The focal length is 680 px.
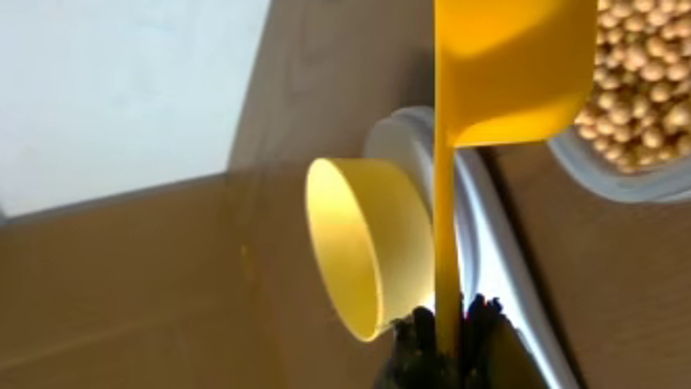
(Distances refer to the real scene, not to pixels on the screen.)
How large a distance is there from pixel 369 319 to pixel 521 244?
0.395 feet

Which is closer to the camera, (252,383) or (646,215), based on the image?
(646,215)

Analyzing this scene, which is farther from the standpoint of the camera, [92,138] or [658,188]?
[92,138]

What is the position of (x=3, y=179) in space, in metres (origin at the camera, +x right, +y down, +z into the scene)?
(-0.491, -0.025, 1.050)

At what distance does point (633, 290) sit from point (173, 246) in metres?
1.003

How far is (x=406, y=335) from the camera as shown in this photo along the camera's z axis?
0.093 metres

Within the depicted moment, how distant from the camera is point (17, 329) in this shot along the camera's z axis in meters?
1.118

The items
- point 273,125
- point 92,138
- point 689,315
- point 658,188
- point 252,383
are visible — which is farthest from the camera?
point 252,383

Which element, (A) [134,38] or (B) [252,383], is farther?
(B) [252,383]

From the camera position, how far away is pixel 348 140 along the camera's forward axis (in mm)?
629

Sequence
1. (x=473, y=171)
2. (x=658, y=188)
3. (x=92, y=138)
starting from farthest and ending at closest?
(x=92, y=138) → (x=473, y=171) → (x=658, y=188)

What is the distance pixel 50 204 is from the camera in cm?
118.7

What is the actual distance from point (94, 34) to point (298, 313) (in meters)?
0.445

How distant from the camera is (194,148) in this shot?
1.134 metres

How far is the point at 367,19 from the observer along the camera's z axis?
1.735 feet

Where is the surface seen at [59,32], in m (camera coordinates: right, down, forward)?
(-0.295, -0.171, 0.732)

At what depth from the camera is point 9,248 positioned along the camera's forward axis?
1.154 meters

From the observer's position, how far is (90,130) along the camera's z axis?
38.15 inches

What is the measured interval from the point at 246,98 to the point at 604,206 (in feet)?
2.388

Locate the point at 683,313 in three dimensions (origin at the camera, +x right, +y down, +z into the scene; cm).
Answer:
(14.9, 5.3, 28.6)

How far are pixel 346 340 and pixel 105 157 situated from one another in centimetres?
51.2

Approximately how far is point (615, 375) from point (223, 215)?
98.4 cm

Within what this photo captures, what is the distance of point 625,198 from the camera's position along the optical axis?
203 mm
